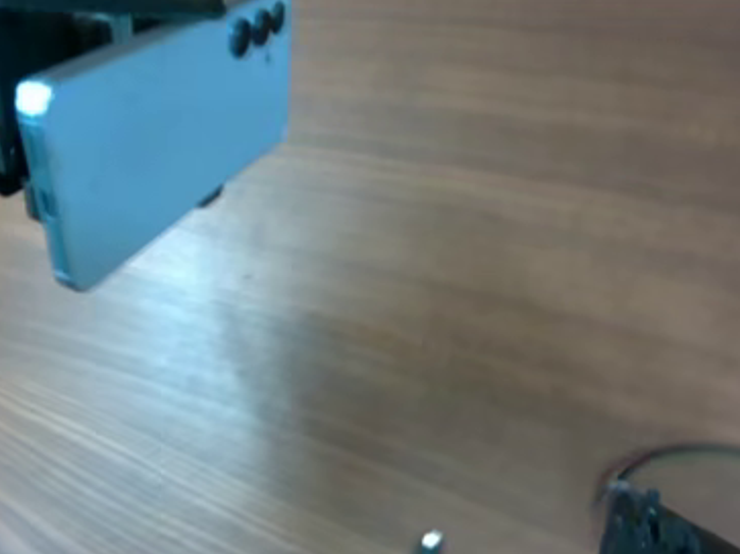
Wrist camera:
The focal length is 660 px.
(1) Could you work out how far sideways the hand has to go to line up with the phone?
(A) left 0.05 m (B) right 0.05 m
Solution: A
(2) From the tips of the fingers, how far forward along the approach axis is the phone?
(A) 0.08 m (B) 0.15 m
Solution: B
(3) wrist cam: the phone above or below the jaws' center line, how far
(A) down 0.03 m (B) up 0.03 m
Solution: B
